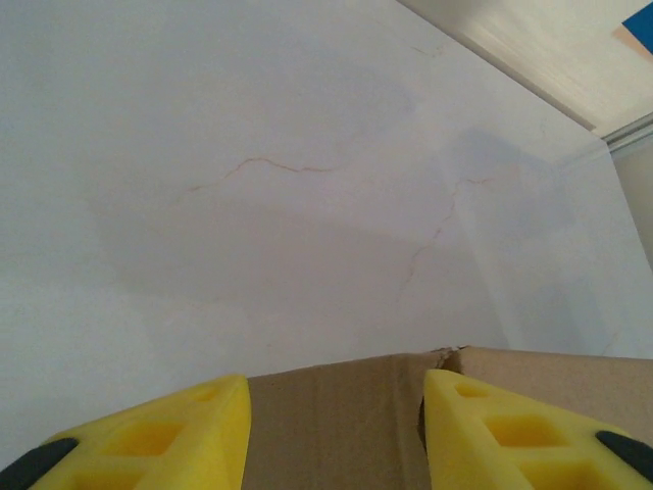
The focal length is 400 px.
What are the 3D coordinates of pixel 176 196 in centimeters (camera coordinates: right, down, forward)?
(-9.2, -2.9, 24.3)

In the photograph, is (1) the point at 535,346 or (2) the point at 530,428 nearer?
(2) the point at 530,428

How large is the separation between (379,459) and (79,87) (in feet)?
0.83

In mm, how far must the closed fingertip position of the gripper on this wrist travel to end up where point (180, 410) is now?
35

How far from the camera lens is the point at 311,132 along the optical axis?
0.33 m

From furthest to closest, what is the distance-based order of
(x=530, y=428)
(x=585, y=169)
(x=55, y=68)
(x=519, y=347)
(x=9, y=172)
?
(x=585, y=169), (x=519, y=347), (x=55, y=68), (x=9, y=172), (x=530, y=428)

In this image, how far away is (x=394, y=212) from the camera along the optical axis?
13.70 inches

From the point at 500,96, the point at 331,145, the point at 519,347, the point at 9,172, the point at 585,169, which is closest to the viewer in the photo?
the point at 9,172

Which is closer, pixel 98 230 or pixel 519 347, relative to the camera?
pixel 98 230

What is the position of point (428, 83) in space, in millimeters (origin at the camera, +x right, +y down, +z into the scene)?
(116, -185, 458)

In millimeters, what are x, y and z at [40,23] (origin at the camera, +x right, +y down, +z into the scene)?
(-168, -129, 233)

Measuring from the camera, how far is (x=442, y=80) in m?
0.48

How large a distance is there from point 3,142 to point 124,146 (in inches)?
2.23

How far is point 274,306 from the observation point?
0.26 meters

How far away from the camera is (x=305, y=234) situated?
0.29 metres

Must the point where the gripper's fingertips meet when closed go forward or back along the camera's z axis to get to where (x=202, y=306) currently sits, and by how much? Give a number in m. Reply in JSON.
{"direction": "forward", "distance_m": 0.136}

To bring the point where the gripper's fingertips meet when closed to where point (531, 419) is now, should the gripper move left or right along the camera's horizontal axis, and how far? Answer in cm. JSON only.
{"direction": "right", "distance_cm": 3.4}

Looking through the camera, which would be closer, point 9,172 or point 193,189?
point 9,172

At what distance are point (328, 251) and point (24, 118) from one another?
0.639 feet

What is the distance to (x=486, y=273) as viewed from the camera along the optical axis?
39.3 cm

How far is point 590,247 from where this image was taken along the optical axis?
551 mm

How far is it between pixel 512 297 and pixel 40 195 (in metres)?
0.40

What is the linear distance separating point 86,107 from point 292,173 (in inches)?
5.36

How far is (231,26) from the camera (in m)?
0.32

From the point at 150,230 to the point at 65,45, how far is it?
125 mm

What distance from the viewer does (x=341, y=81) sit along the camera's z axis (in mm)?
371

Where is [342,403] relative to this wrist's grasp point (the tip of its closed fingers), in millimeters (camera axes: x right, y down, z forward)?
(3, 14, 28)
